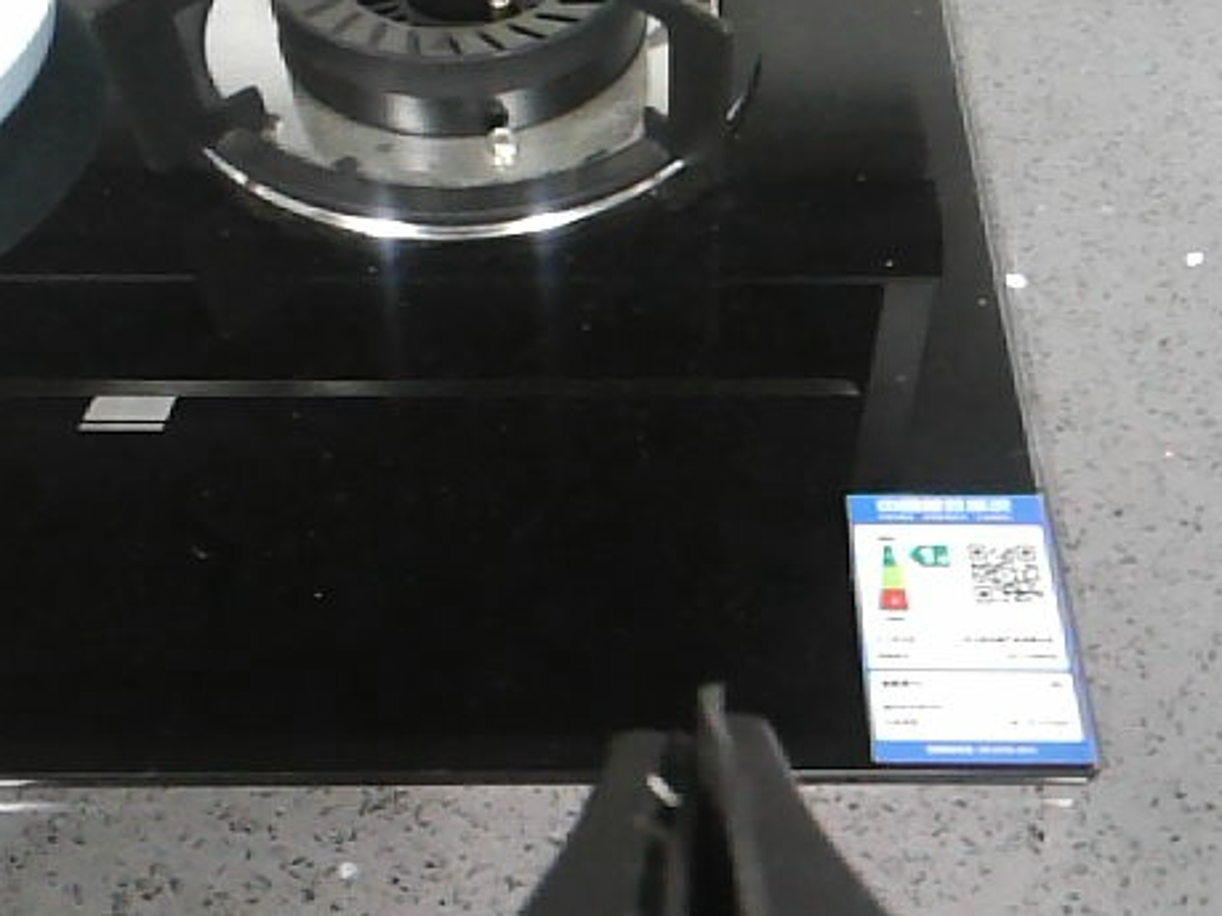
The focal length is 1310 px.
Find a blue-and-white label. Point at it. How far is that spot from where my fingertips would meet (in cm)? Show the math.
Where the fingertips would meet: at (701, 829), depth ≈ 11.7 cm
Blue-and-white label: at (970, 629), depth ≈ 28.7 cm
Forward = object depth - fingertip depth = 28.7 - 11.7 = 17.0 cm
Right of the fingertips ≈ 6.3 cm
Down from the fingertips ≈ 0.3 cm
Total distance = √(forward² + right² + down²) = √(17.0² + 6.3² + 0.3²) = 18.1 cm
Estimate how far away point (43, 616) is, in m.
0.289
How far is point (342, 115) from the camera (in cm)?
36.9
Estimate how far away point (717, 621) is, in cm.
28.8
